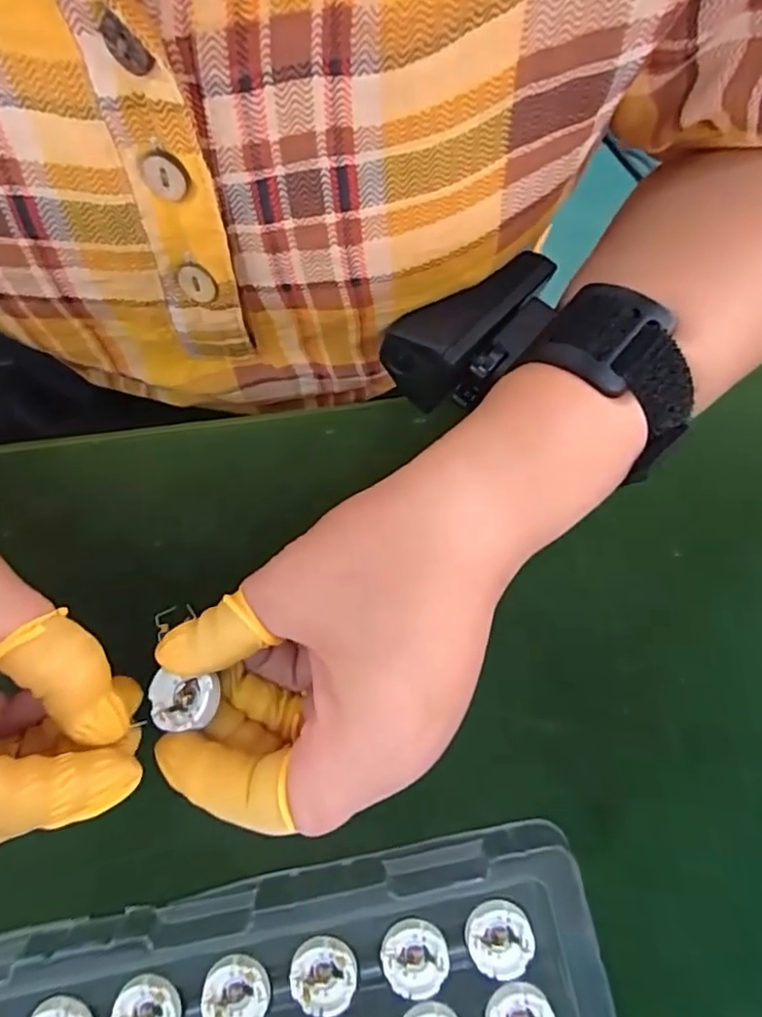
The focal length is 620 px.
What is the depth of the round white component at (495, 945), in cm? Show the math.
Endpoints: (500, 898), (500, 981)
True size ≈ 2.9 cm
Apparent size = 981 − 898 = 83 px
Depth = focal length × true size / apparent size = 620 × 2.9 / 83 = 21.7 cm
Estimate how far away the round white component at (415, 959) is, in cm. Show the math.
Endpoints: (415, 918), (415, 1001)
True size ≈ 2.9 cm
Apparent size = 1001 − 918 = 83 px
Depth = focal length × true size / apparent size = 620 × 2.9 / 83 = 21.7 cm
